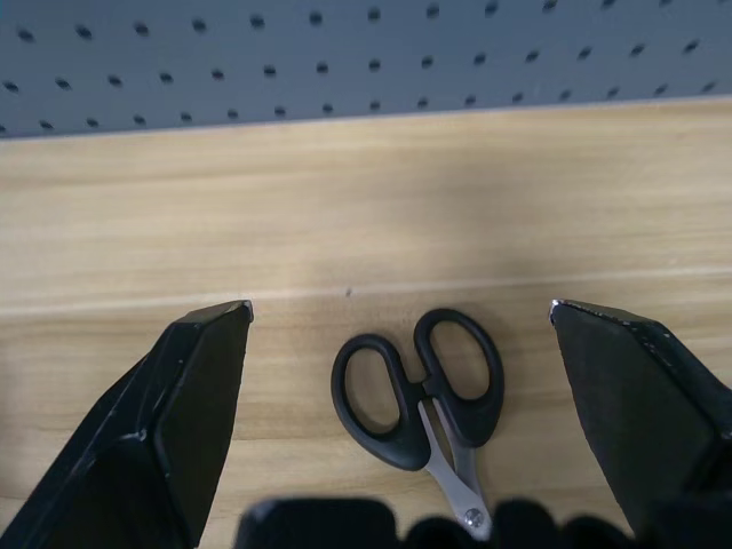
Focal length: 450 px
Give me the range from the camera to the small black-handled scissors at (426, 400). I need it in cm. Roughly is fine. 17 cm
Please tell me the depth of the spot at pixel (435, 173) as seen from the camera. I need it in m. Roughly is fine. 0.21 m
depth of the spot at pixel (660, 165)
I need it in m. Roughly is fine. 0.21 m
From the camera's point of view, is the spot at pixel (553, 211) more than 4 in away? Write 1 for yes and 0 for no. 1
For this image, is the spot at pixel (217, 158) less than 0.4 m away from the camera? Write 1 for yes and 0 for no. 1
